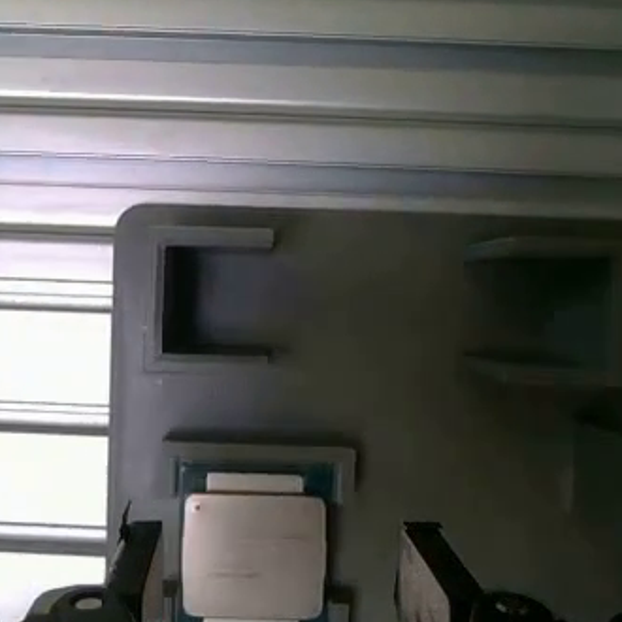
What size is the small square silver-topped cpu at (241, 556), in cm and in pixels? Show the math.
Real span ≈ 4.2 cm
Edge pixels: (181, 556), (325, 556)
Span in pixels = 325 − 181 = 144 px
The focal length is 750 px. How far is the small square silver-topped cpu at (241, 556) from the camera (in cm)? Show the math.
Depth = focal length × real span ÷ span in pixels = 750 × 4.2 ÷ 144 = 21.9 cm
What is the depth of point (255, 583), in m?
0.219
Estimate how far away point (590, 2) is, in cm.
23.0
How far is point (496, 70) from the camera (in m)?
0.232
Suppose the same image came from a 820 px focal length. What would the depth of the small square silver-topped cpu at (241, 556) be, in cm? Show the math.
Depth = focal length × real span ÷ span in pixels = 820 × 4.2 ÷ 144 = 23.9 cm
